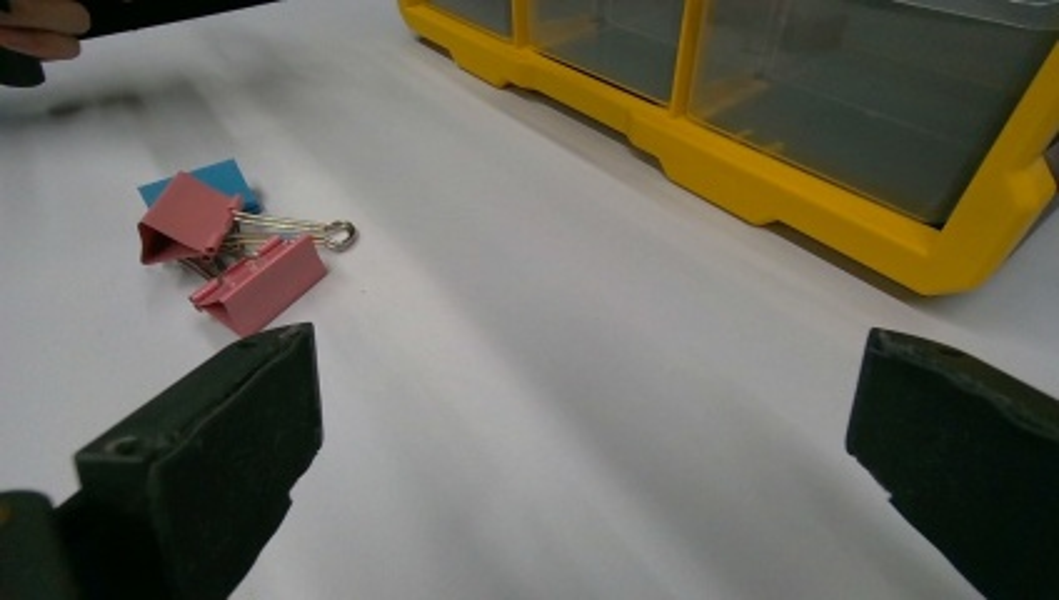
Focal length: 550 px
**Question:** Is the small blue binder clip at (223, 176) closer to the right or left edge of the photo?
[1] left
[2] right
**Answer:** 1

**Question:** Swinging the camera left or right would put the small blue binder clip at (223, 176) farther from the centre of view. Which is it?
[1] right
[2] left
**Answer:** 1

